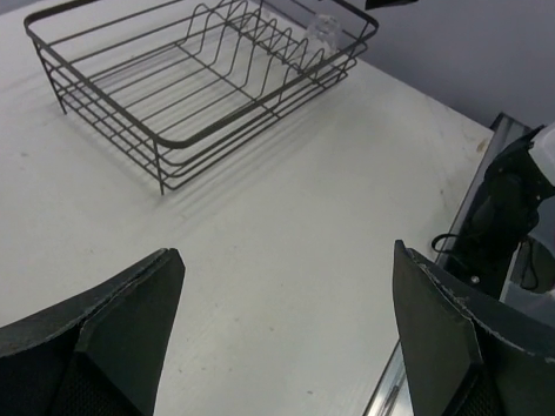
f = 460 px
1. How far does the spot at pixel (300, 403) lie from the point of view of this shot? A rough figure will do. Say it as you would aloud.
Four hundred eighteen millimetres
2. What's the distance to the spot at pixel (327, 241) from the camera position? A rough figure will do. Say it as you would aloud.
Five hundred thirty-eight millimetres
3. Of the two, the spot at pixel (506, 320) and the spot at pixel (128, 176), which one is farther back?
The spot at pixel (128, 176)
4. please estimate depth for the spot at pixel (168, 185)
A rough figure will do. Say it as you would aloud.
Five hundred forty-six millimetres
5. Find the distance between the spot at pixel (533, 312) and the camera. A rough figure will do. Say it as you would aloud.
Five hundred twenty-four millimetres
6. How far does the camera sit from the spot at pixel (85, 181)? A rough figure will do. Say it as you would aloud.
Five hundred twenty-five millimetres
